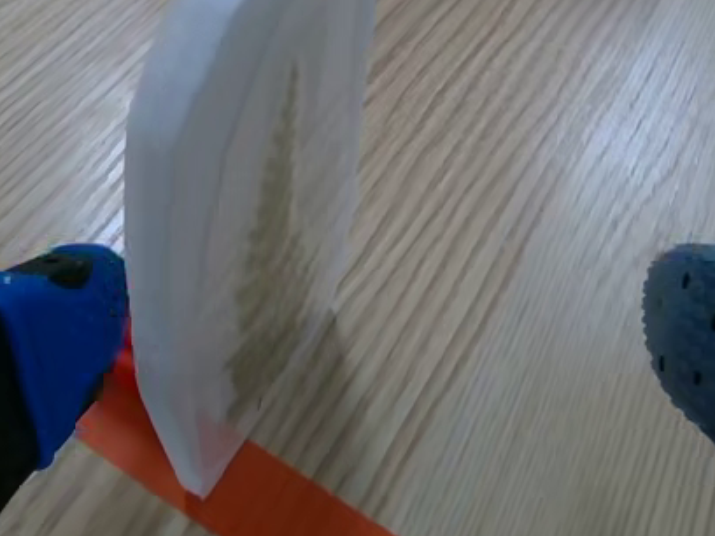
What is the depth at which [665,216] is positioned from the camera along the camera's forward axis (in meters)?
0.205

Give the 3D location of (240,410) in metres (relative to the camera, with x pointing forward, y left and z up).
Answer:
(0.140, 0.024, -0.029)

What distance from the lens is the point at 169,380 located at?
9.5 cm

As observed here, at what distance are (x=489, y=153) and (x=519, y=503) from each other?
100mm

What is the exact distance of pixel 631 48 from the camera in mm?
239

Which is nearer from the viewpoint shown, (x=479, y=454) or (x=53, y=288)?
(x=53, y=288)

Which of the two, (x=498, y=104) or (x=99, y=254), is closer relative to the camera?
(x=99, y=254)

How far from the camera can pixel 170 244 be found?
7.8 cm

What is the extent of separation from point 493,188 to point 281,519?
0.108 metres

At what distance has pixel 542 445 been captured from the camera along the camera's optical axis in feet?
0.544

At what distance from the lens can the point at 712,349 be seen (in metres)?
0.097

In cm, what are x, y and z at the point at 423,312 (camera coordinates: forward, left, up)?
(17.7, -1.7, -1.1)

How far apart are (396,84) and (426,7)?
38 millimetres

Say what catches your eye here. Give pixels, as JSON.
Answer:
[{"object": "card", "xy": [249, 163]}]

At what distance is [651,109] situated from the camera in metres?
0.226

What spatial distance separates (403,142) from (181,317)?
127 millimetres

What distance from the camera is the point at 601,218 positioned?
0.201 m

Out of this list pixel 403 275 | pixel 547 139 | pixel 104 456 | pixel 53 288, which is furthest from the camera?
pixel 547 139
